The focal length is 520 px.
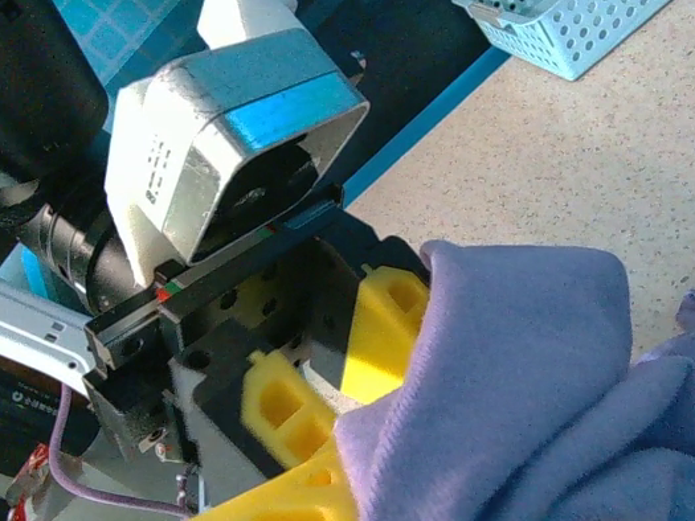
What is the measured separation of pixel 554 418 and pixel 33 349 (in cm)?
43.0

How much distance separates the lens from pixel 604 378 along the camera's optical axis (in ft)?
0.251

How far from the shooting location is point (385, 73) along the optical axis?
0.694m

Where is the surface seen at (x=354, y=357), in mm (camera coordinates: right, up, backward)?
(2, -33, -174)

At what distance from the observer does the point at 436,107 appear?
0.699 metres

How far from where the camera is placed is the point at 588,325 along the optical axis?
0.082m

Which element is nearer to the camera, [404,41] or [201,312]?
[201,312]

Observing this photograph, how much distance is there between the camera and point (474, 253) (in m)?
0.088

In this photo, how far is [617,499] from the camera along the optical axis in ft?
0.224

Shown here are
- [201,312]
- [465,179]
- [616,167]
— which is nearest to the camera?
[201,312]

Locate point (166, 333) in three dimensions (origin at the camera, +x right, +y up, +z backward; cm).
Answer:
(-4.9, -2.0, -13.9)

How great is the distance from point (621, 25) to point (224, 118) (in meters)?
0.525

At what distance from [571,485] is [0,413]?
827 millimetres

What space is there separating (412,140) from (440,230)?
0.210m

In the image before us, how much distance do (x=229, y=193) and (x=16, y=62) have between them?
0.260ft

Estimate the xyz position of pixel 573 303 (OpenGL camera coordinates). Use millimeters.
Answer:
(37, -7, -84)

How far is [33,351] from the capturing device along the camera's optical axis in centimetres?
40.1

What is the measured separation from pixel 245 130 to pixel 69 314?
1.298ft

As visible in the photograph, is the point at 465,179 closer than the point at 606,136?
No

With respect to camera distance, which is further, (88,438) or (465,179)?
(88,438)

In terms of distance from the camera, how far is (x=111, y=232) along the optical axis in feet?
0.573

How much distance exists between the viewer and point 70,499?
2.340ft

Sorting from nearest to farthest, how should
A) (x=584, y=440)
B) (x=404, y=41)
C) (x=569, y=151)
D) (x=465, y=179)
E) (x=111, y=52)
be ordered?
1. (x=584, y=440)
2. (x=569, y=151)
3. (x=465, y=179)
4. (x=111, y=52)
5. (x=404, y=41)
